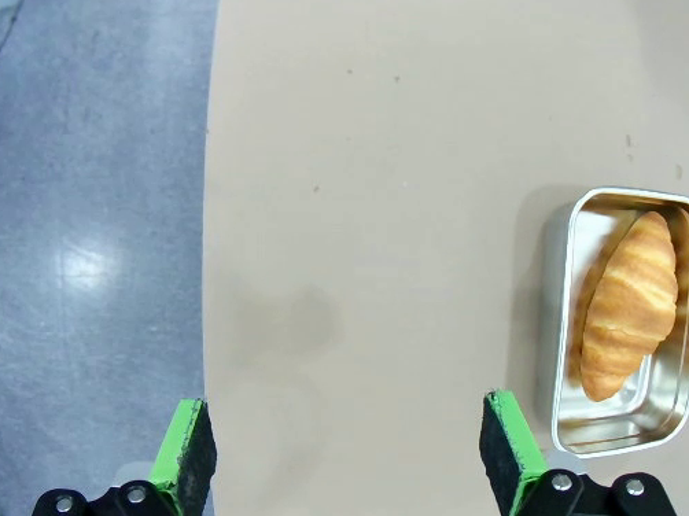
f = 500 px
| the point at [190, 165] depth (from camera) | 1167 mm |
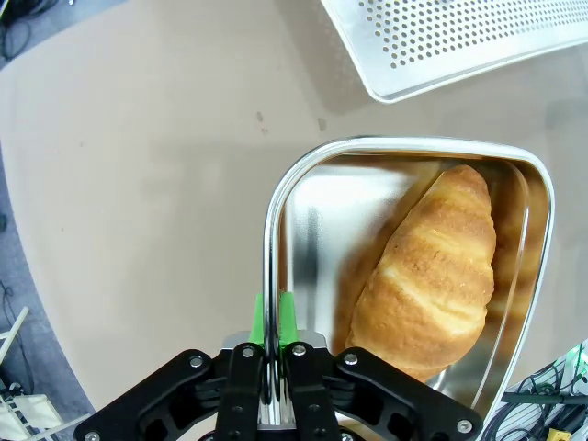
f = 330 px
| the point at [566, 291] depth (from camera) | 343 mm |
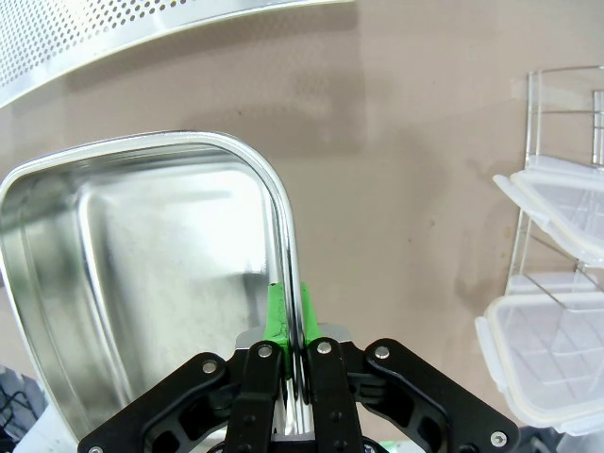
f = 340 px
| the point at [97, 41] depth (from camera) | 285 mm |
